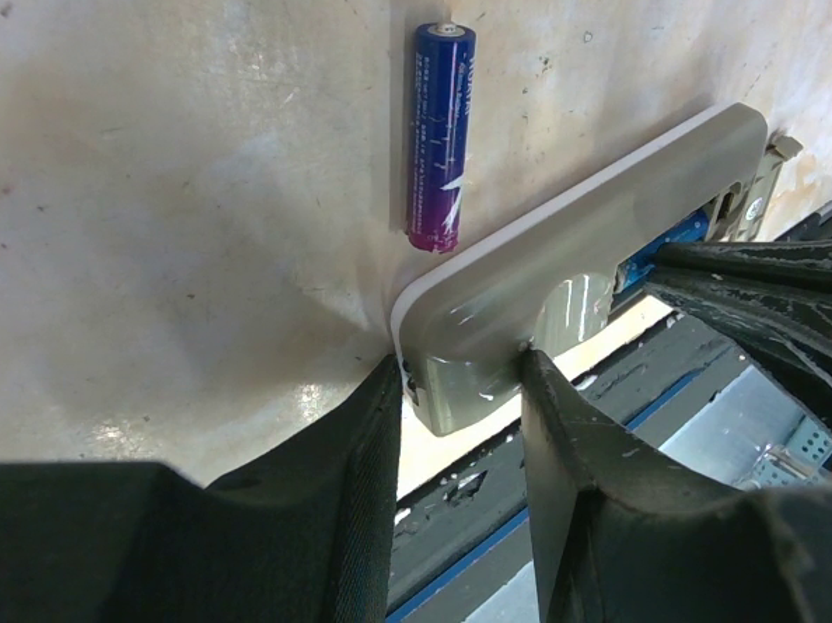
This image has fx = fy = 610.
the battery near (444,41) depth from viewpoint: 10 centimetres
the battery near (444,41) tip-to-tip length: 4 centimetres
